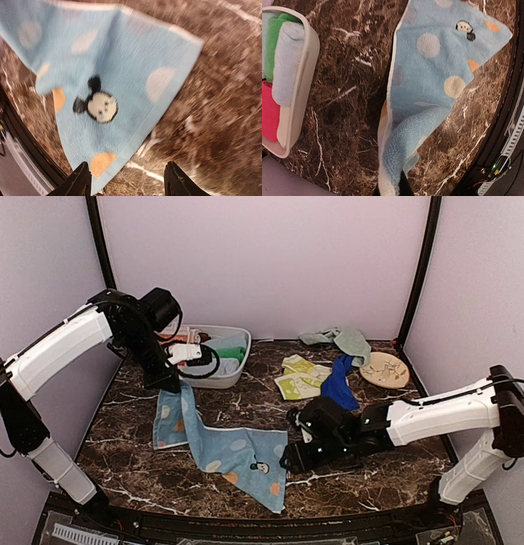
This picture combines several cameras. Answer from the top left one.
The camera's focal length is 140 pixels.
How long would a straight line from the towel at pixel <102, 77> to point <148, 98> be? 0.063 m
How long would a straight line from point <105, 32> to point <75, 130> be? 0.133 m
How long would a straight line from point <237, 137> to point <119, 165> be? 0.142 m
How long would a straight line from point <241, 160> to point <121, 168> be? 0.146 m
